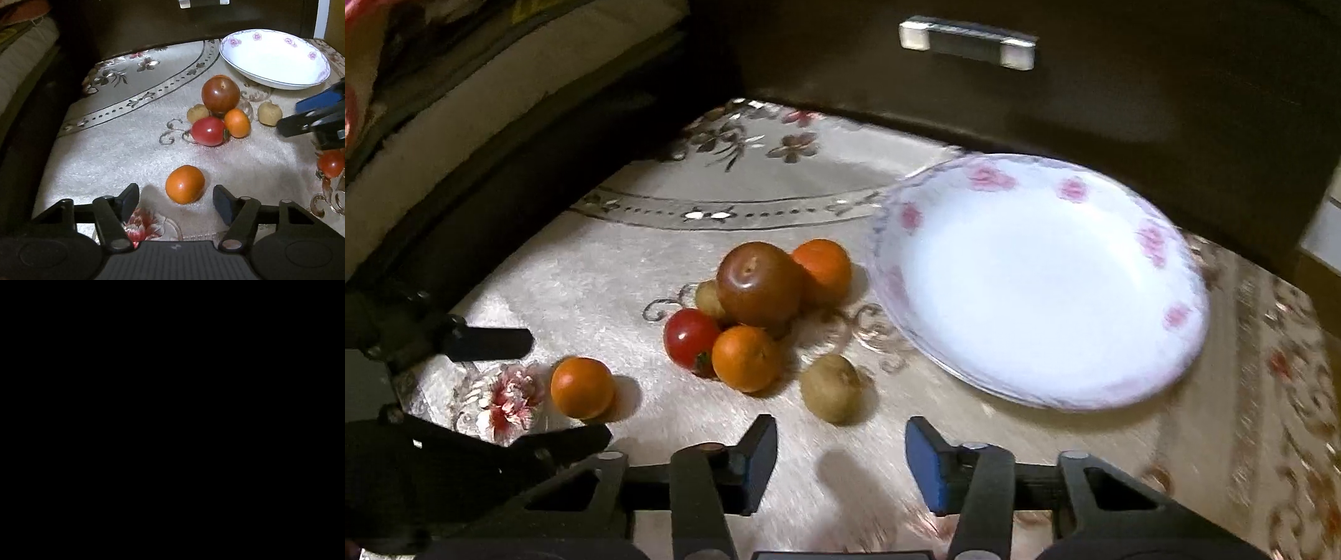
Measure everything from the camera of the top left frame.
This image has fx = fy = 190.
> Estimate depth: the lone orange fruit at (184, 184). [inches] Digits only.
5.6
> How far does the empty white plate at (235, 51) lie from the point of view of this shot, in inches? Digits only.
11.0
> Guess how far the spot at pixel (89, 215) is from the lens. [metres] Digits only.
0.092
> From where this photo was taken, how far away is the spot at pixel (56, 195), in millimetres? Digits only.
180
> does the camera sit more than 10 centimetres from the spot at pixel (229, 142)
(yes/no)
Yes
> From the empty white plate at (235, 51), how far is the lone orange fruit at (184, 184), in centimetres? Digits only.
24.6
